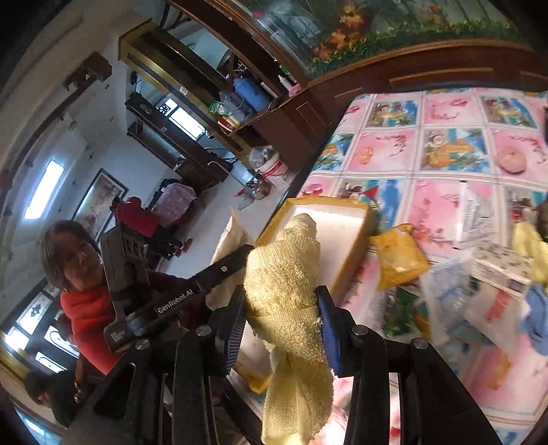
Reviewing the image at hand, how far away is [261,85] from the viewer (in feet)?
4.528

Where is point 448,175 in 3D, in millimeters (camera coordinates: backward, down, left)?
(-234, -91, -257)

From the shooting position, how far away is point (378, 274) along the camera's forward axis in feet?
0.817

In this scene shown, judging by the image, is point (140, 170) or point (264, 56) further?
point (140, 170)

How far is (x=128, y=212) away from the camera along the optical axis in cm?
264.3

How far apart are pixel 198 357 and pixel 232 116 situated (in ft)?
6.613

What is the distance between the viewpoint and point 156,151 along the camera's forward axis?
378.5 cm

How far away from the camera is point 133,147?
11.878ft

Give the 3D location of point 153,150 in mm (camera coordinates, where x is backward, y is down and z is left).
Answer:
(-3764, -1874, 2780)

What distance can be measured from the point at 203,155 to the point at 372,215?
375.9 centimetres

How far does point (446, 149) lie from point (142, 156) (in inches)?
203.75

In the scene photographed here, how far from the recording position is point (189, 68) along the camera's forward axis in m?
1.509

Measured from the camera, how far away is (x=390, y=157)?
33.7 centimetres

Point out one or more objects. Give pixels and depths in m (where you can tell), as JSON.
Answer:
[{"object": "green packet", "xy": [397, 308], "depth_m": 0.192}, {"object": "blue towel", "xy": [538, 308]}, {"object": "yellow snack packet", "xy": [397, 253], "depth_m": 0.215}, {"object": "flowered tablecloth", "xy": [445, 144], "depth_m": 0.259}, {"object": "rolled yellow towel", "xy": [284, 284], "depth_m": 0.118}]

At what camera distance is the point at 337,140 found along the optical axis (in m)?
0.456

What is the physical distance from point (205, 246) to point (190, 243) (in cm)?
63.0

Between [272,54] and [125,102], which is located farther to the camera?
[125,102]

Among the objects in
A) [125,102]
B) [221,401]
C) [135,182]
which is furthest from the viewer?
[135,182]
